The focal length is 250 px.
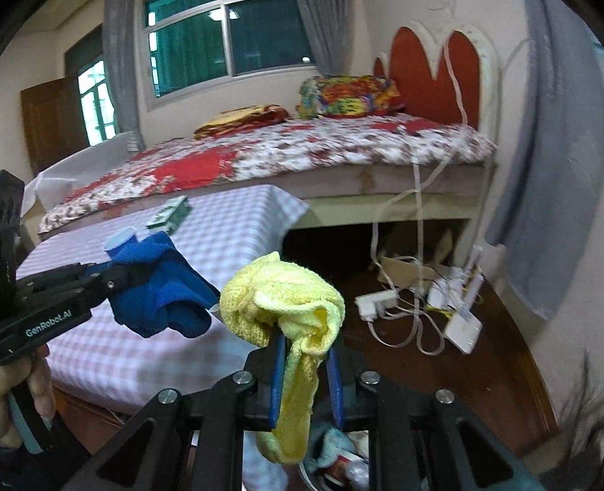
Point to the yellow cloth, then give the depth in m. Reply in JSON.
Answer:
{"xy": [285, 306], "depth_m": 0.096}

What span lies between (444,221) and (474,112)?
1.467 ft

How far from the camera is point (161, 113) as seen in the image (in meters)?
1.861

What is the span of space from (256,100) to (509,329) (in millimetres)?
2342

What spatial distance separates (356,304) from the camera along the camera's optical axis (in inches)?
30.84

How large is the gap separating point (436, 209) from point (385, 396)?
2.632ft

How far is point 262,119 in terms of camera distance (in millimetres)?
1149

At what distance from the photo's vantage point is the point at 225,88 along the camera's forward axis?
1.833 metres

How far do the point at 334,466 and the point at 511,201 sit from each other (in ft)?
2.383

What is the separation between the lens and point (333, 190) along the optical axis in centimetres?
68.4

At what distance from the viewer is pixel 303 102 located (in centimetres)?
143.2

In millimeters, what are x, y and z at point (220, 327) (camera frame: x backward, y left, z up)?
(-255, 92, -91)

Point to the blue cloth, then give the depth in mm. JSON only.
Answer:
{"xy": [160, 286], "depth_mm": 155}

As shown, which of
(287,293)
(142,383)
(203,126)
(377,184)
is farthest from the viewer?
(203,126)

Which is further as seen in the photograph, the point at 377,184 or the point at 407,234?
the point at 407,234

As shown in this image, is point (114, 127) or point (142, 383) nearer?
point (142, 383)

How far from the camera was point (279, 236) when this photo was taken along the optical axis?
23.15 inches

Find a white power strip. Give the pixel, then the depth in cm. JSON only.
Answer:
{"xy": [375, 304], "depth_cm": 75.2}

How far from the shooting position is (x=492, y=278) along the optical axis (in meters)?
0.704

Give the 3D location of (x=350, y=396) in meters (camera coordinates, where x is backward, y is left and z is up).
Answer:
(-0.067, -0.015, -0.048)

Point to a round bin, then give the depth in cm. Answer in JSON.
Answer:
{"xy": [337, 472], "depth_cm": 35.5}
